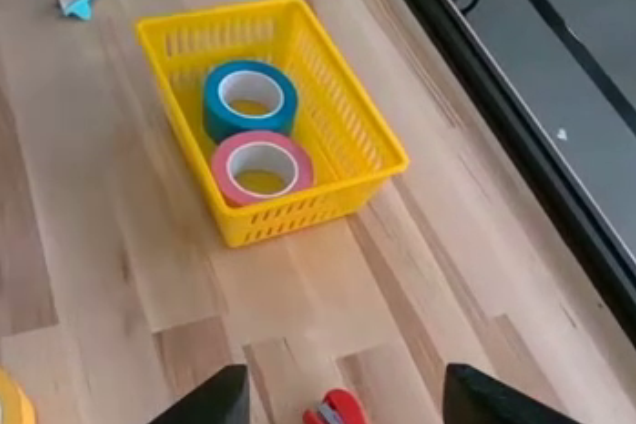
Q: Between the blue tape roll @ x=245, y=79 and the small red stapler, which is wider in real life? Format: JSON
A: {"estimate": "blue tape roll"}
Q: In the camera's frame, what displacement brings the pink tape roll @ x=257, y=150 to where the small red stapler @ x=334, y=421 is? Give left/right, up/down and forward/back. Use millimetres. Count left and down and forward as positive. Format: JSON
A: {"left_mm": -42, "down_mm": 150, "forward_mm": -61}
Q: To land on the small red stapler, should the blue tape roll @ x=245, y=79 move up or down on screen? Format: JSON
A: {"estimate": "down"}
